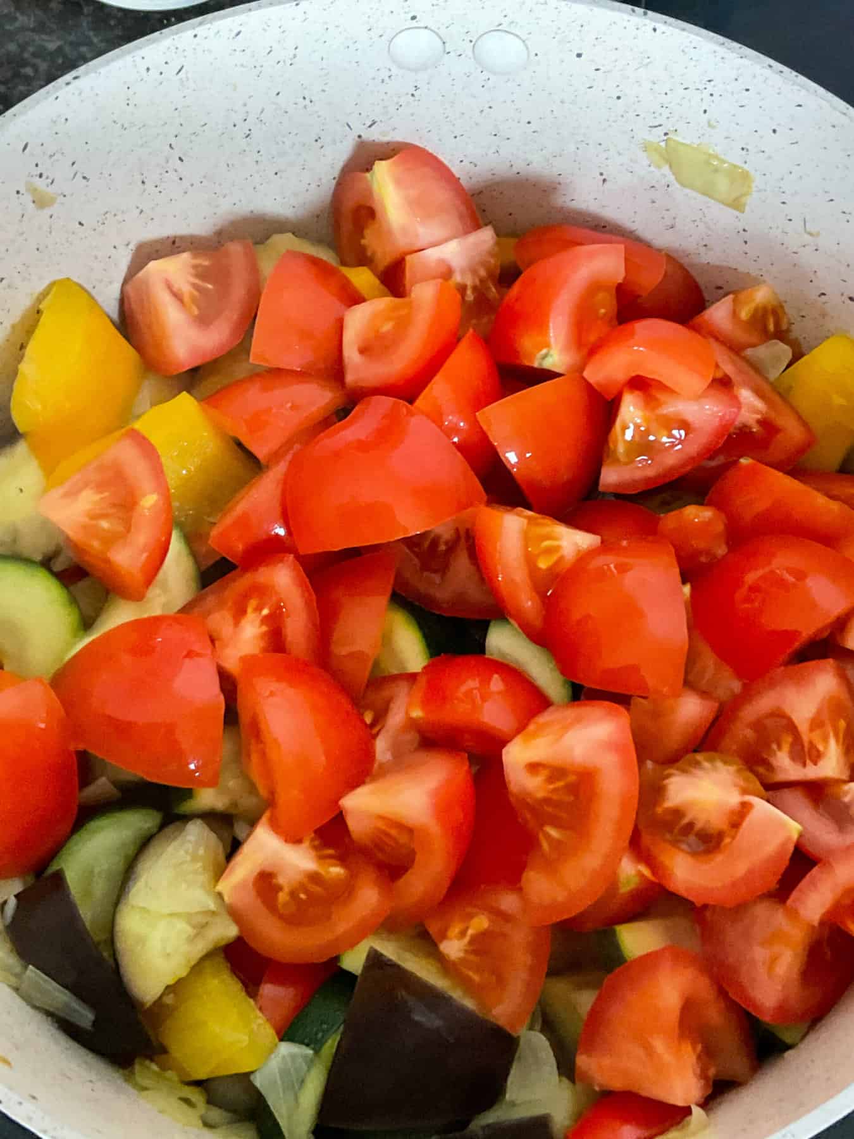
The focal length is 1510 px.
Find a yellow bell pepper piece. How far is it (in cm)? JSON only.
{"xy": [73, 376], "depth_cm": 37.7}
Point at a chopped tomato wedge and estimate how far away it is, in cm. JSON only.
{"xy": [572, 803], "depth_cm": 33.4}
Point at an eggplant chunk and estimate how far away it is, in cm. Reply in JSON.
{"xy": [411, 1056], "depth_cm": 32.2}
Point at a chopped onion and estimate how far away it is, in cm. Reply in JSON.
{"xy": [54, 998], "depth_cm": 33.1}
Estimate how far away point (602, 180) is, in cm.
40.1
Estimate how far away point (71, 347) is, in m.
0.377
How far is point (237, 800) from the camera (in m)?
0.355
